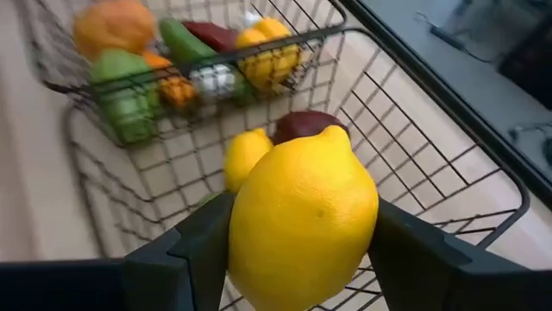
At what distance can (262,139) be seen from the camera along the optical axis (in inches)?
11.26

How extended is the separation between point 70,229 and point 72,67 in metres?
0.218

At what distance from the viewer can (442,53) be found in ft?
6.826

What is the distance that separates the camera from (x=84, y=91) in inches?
7.69

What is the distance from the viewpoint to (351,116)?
39.8 centimetres

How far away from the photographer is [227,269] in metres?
0.090

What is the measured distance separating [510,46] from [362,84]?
2707 millimetres

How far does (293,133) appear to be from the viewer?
0.285 m

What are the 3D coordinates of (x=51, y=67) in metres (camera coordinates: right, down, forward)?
(-0.287, -0.113, 0.351)

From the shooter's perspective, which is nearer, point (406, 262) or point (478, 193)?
point (406, 262)

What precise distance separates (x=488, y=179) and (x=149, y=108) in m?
0.444

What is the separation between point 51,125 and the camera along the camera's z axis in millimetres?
310

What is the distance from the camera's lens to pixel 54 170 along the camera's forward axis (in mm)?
286

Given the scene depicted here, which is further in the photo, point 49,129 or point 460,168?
point 460,168

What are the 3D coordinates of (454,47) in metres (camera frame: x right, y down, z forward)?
(1.376, -0.855, 2.161)

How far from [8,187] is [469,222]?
0.495m

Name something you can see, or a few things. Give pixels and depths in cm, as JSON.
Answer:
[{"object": "yellow lemon", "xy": [301, 215], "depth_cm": 8.1}]

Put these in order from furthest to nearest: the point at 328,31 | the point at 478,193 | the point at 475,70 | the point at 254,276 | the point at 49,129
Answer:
the point at 475,70 → the point at 478,193 → the point at 49,129 → the point at 328,31 → the point at 254,276
